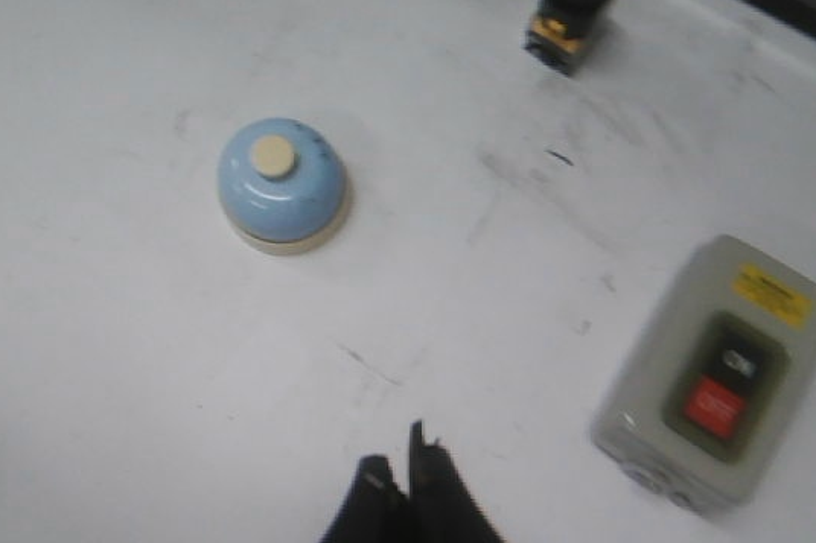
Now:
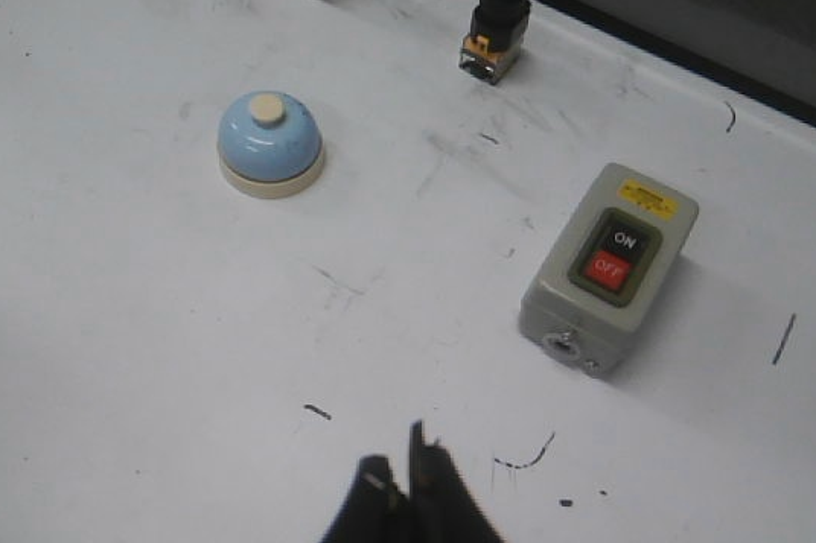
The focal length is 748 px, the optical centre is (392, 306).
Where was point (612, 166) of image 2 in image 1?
[725, 239]
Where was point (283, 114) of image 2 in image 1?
[295, 162]
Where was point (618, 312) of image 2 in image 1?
[726, 470]
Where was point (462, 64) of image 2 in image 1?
[527, 46]
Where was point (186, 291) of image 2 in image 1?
[186, 386]
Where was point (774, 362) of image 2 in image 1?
out of view
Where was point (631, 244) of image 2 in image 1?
[746, 370]
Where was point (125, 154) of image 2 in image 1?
[105, 193]
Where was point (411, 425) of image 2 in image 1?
out of view
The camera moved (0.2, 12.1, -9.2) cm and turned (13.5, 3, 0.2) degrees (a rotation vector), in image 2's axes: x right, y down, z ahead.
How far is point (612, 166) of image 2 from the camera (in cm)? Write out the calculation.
Same point in image 1: (725, 239)
Lens distortion: small
Corrected for the turn = (725, 239) rotated by (-13.5, -3, -0.2) degrees = (681, 415)
Parallax in y = 415 - 166 = 249 px
Pixels from centre = 415 - 306 = 109 px
Depth = (focal length × move down - pixels from centre × move ahead) / parallax = (748 × 12.1 - 109 × (-9.2)) / 249 = (9050.8 - (-1002.8)) / 249 = 10053.6 / 249 = 40.4 cm
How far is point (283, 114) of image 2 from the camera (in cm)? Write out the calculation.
Same point in image 1: (295, 162)
Lens distortion: small
Corrected for the turn = (295, 162) rotated by (-13.5, -3, -0.2) degrees = (257, 340)
Parallax in y = 340 - 114 = 226 px
Pixels from centre = 340 - 306 = 34 px
Depth = (focal length × move down - pixels from centre × move ahead) / parallax = (748 × 12.1 - 34 × (-9.2)) / 226 = (9050.8 - (-312.8)) / 226 = 9363.6 / 226 = 41.4 cm
